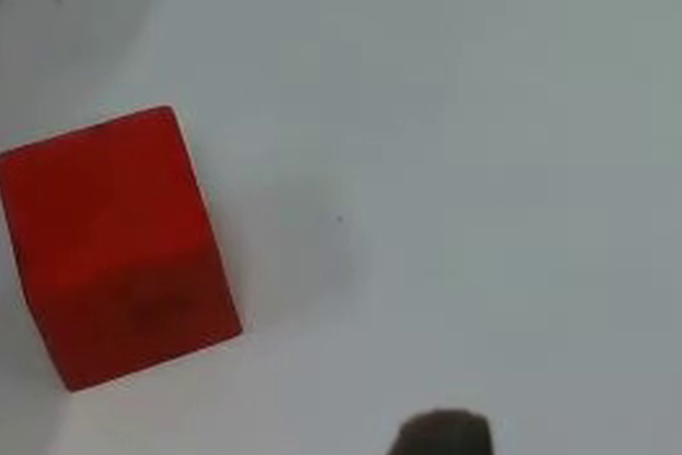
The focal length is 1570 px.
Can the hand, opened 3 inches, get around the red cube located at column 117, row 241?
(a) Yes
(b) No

a

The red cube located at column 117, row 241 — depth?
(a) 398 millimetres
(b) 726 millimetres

a

